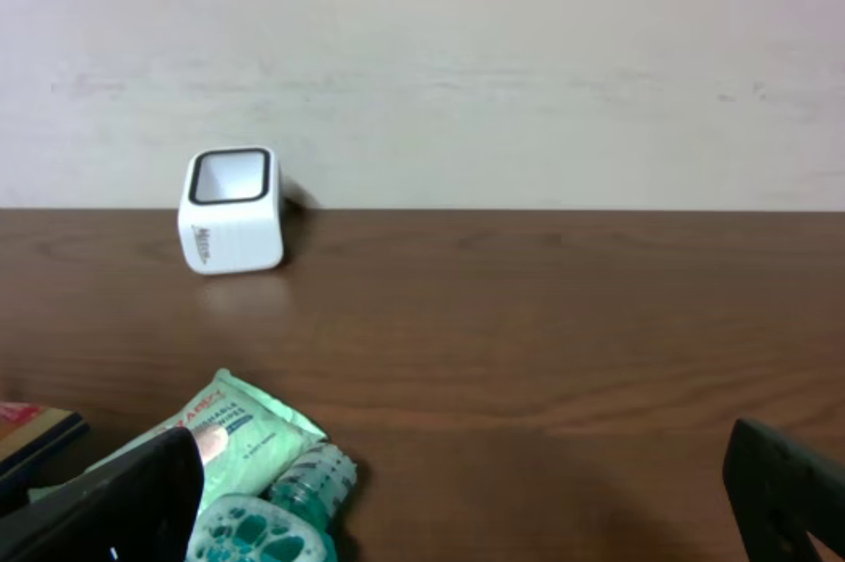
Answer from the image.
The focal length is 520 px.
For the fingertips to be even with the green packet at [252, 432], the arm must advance 15.1 cm.
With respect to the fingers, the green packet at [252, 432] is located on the left.
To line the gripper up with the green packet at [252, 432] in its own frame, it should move 11.2 cm left and 12.0 cm down.
